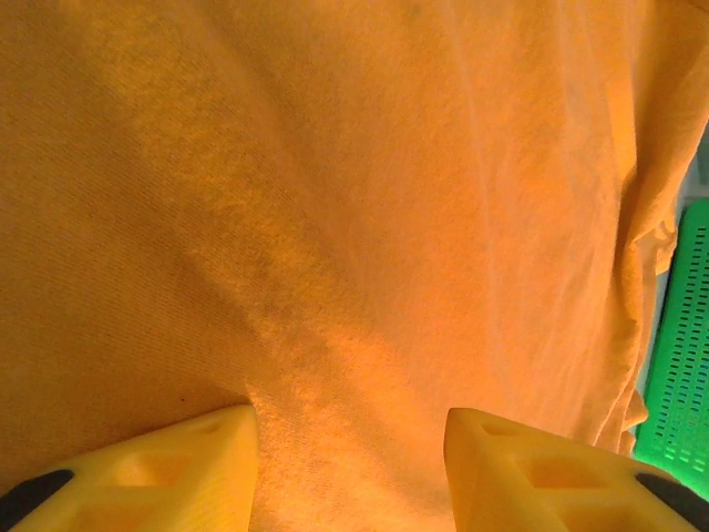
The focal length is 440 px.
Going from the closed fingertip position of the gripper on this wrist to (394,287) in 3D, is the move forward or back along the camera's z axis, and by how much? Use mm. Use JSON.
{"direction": "forward", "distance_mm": 30}

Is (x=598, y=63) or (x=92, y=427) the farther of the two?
(x=598, y=63)

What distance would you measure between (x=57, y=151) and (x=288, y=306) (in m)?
0.05

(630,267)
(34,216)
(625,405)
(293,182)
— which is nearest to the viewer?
(34,216)

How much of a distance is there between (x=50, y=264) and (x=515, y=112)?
0.489ft

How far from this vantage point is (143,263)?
0.07 meters

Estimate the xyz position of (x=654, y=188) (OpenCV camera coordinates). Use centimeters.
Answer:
(19.0, -5.0, 26.7)

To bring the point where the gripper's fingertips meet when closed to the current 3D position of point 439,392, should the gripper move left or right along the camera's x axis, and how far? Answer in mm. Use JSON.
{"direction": "right", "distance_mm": 30}

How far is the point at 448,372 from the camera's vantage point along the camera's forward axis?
14.9 cm

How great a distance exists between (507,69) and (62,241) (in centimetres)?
14.2

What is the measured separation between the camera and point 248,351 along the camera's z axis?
0.298 ft

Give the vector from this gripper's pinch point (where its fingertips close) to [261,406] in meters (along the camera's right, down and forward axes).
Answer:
(-0.019, -0.005, 0.001)

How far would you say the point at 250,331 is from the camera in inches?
3.57

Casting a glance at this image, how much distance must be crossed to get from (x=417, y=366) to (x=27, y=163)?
10.9cm

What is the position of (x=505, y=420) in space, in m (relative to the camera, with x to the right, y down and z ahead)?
(0.031, 0.029, 0.084)

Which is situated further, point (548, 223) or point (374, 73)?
point (548, 223)

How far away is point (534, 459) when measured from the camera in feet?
0.23

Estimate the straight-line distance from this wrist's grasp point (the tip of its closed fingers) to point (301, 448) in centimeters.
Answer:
1.8

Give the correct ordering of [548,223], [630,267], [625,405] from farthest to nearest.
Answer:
[625,405]
[630,267]
[548,223]

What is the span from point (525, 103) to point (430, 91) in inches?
2.26

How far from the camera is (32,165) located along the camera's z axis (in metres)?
0.06

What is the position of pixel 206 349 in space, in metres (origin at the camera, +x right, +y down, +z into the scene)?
(-0.027, 0.016, 0.085)

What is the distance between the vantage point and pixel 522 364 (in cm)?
19.8

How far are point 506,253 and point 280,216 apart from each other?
0.11 m

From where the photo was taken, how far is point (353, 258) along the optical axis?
0.11 metres

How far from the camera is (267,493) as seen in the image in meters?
0.10

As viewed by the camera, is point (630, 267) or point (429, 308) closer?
point (429, 308)
